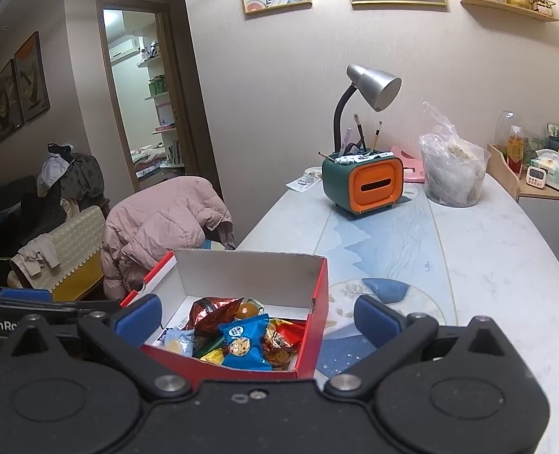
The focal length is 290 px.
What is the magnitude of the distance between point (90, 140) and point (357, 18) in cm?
177.0

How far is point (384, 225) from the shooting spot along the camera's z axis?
0.714m

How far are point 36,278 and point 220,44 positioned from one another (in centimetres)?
154.7

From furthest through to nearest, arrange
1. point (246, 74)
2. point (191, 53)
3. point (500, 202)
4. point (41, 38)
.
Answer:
1. point (191, 53)
2. point (41, 38)
3. point (246, 74)
4. point (500, 202)

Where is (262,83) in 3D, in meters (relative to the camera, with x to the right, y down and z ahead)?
(-0.064, -0.614, 1.166)

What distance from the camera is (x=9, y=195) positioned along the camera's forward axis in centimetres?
203.6

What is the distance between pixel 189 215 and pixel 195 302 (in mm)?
753

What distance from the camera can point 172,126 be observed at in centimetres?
291.4

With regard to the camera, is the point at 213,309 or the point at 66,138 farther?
the point at 66,138

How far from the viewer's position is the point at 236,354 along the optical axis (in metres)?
0.314

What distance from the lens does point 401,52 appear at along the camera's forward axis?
36.43 inches

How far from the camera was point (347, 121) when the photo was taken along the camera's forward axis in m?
1.137

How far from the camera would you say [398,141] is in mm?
1101

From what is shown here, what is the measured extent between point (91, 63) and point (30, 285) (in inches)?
60.37

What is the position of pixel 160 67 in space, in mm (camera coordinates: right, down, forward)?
(-1235, -1696, 2639)

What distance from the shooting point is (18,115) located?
5.882 feet

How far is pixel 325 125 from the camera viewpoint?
3.844 ft

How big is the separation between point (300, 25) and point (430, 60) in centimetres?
53.0

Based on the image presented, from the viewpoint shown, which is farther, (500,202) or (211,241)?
(211,241)

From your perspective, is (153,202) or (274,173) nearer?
(153,202)

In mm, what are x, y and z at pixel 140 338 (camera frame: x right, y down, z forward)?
(-54, 44, 102)

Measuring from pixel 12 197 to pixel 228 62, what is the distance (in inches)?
98.52

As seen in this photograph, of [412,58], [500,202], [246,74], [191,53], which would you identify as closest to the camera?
[500,202]
